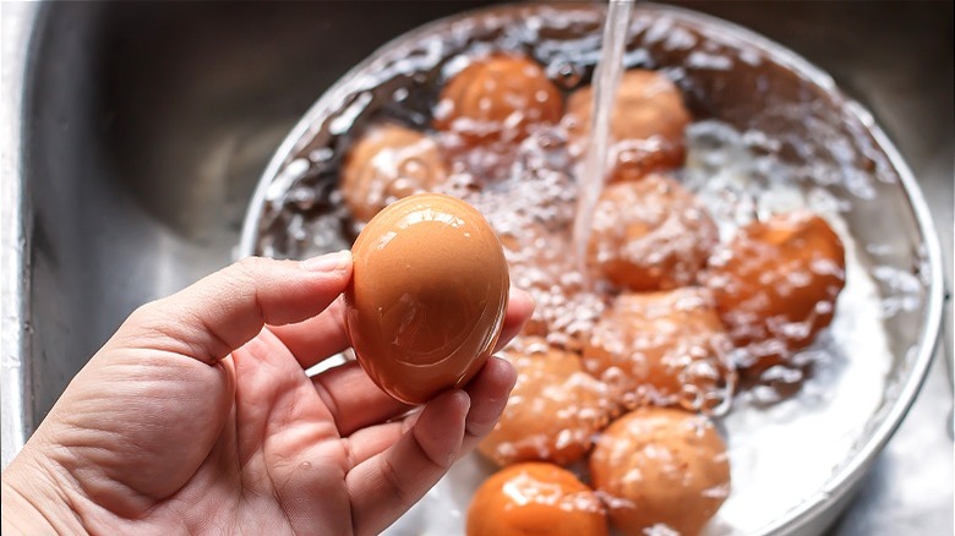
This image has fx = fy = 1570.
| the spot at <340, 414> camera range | 19.3 in |
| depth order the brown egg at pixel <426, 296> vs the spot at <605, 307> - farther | The spot at <605, 307> |
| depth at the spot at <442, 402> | 17.3 in |
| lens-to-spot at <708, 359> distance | 20.9 in |
